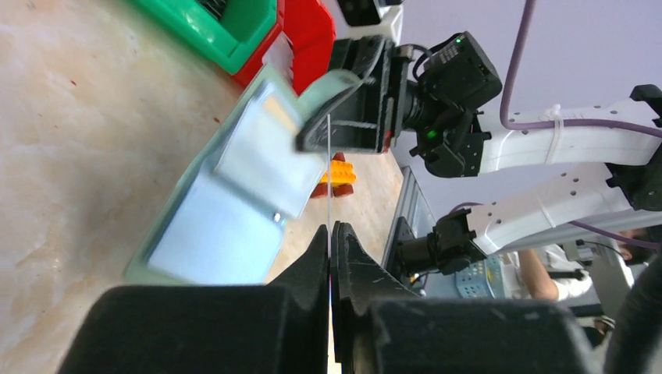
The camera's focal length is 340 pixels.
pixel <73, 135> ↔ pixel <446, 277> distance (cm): 82.5
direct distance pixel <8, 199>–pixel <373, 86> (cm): 25.4
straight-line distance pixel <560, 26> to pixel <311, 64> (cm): 51.4
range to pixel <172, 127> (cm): 28.3
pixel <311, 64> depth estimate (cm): 46.0
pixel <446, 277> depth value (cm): 85.6
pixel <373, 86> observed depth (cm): 29.1
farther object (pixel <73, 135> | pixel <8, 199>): pixel <73, 135>
